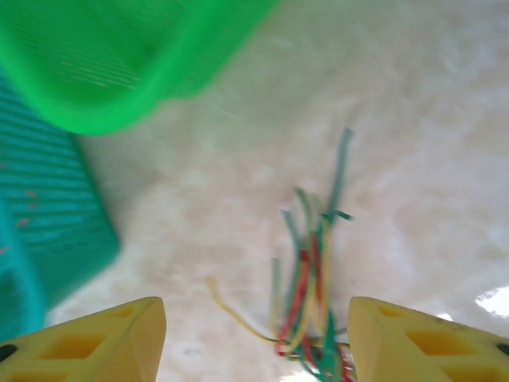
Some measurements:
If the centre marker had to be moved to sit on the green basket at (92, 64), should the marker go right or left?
left

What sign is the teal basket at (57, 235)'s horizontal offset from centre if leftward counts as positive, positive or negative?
positive

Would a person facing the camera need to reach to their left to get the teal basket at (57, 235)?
no

